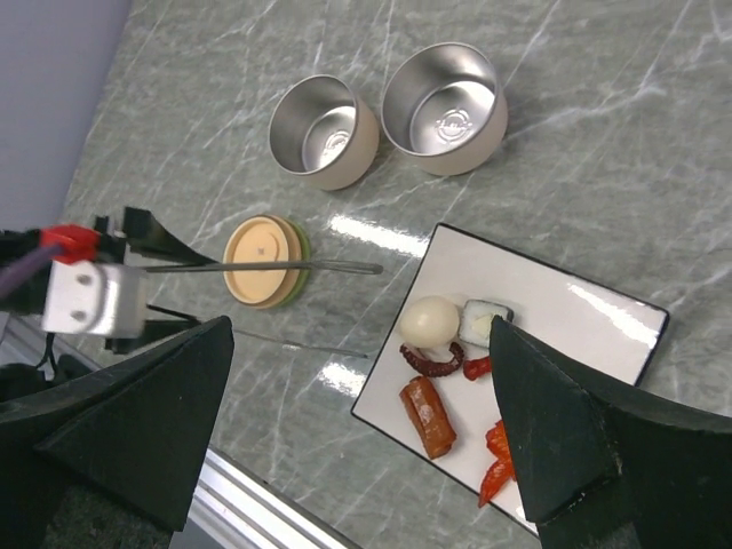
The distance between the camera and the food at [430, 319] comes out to 41.1cm.
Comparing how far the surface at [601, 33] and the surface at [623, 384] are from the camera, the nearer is the surface at [623, 384].
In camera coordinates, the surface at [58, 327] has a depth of 24.2cm.
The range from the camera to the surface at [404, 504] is 44.4cm.
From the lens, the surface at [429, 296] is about 42.4cm away.
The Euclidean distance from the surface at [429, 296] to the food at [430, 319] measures 2.4cm.
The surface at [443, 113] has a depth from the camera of 48.4cm.
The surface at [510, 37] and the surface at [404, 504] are 49.3cm apart.
